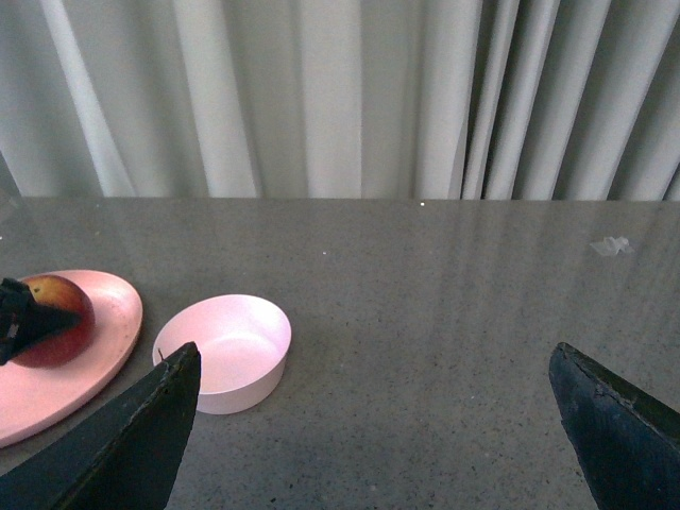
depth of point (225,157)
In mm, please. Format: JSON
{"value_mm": 679}

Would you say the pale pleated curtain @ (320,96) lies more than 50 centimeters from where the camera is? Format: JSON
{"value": true}

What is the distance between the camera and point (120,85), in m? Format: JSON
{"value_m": 0.623}

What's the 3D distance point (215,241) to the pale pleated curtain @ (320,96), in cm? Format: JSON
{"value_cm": 26.1}

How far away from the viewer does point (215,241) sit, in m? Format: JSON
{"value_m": 0.601}

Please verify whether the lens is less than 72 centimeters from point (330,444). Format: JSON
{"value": true}

